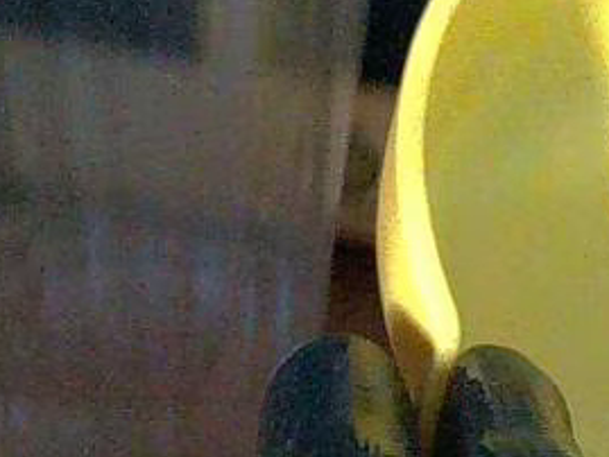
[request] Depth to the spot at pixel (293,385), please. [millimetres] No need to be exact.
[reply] 89
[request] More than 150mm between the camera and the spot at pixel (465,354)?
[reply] no
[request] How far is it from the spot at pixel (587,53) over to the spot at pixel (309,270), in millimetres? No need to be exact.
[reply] 84
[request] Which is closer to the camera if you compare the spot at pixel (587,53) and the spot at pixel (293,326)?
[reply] spot at pixel (587,53)
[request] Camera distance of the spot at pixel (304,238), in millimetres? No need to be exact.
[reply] 212
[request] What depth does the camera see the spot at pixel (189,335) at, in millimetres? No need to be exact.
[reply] 198
